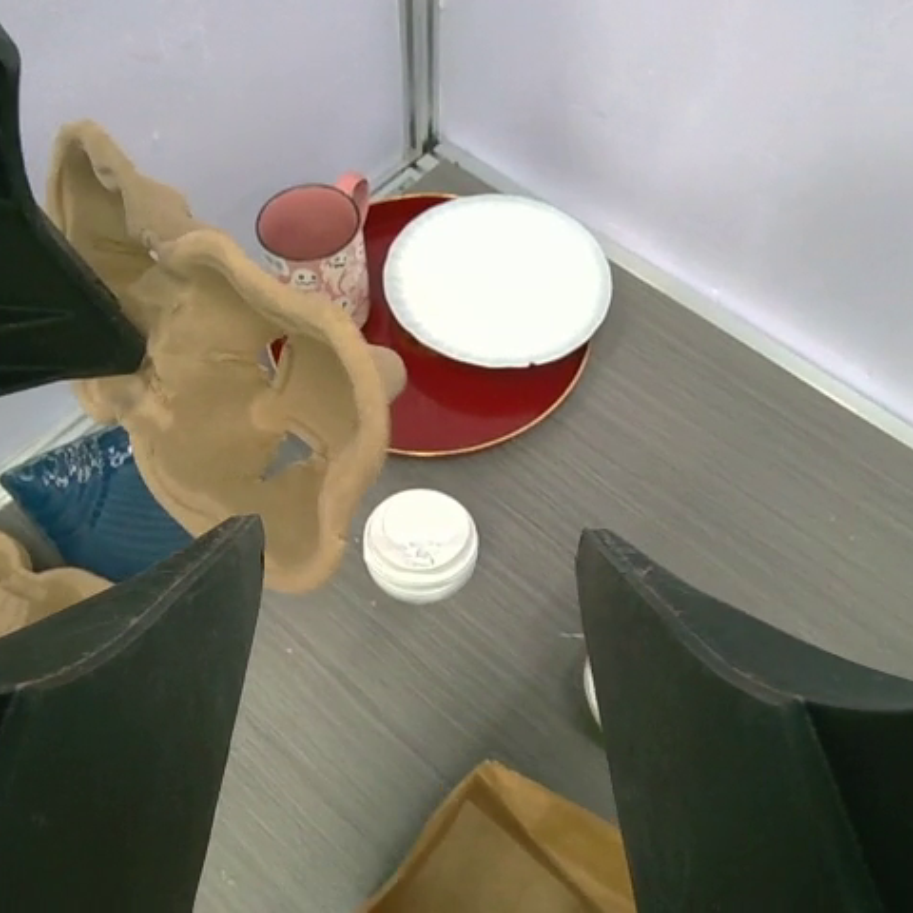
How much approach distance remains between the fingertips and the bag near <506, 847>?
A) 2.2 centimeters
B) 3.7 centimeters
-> B
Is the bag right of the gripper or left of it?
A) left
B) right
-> B
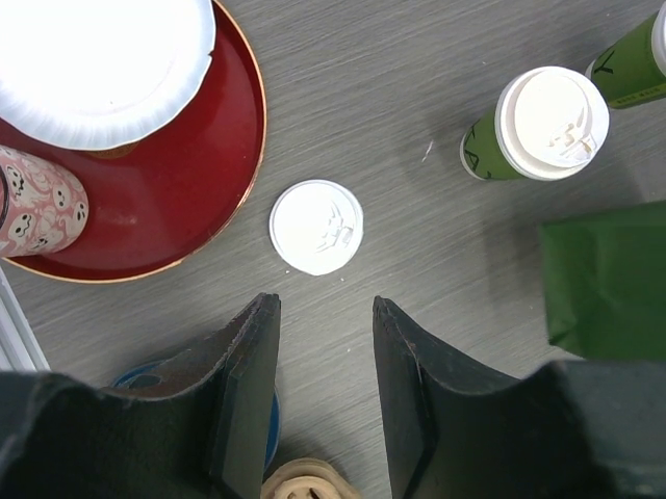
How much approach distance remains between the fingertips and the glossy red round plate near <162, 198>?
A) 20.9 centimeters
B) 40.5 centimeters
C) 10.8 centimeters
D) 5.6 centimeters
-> A
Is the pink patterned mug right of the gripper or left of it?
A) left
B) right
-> A
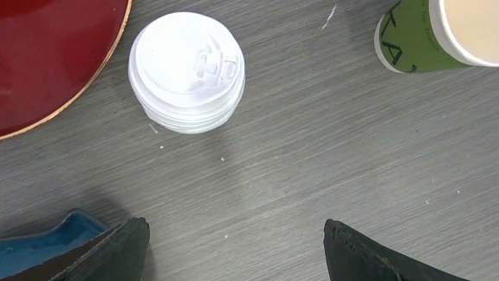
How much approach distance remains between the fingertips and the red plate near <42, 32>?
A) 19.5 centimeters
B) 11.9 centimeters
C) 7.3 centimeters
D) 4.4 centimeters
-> A
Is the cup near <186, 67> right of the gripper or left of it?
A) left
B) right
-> A
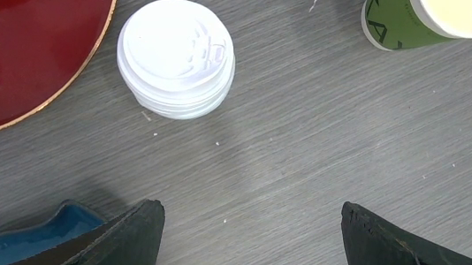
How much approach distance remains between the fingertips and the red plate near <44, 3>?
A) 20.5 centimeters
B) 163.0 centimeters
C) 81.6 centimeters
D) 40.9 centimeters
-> A
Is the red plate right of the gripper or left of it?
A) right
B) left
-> B
